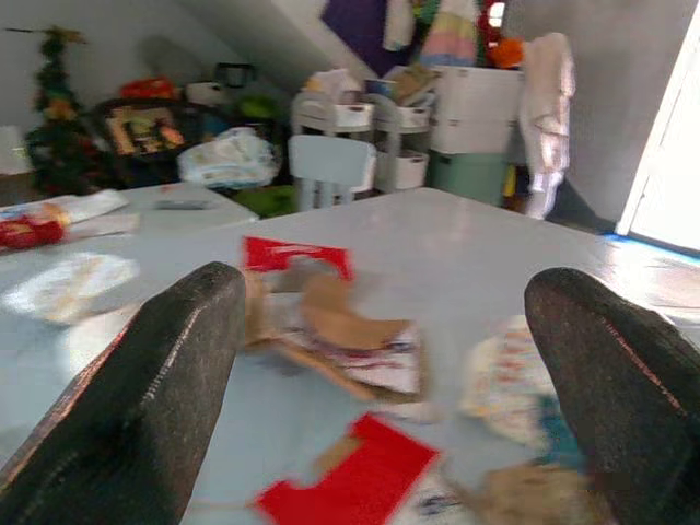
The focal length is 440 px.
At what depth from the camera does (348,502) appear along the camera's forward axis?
0.219m

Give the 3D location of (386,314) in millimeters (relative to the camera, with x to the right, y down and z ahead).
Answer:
(39, 52, 412)

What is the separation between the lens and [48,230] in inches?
41.23

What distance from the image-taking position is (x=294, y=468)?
248 millimetres

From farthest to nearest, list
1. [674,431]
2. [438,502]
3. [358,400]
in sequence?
[358,400]
[438,502]
[674,431]

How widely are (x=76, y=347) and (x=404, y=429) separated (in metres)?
0.232

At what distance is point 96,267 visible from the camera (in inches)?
13.83

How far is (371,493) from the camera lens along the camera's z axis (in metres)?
0.226

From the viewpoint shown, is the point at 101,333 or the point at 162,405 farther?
the point at 101,333

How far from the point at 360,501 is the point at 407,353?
0.132 metres

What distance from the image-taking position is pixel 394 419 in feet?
0.937

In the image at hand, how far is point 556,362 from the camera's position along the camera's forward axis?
3.64 inches

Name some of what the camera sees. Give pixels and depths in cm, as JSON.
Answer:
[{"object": "red wrapper", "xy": [357, 470], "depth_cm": 24.0}, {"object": "pale crumpled wad", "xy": [503, 372], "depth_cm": 32.8}]

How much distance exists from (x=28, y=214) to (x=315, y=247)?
94.3 cm

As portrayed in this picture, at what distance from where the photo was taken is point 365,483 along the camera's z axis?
23.2cm

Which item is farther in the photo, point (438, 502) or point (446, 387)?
point (446, 387)

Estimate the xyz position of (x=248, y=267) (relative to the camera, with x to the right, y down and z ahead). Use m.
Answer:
(-0.090, 0.009, 0.422)

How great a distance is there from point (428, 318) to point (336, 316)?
0.298 feet
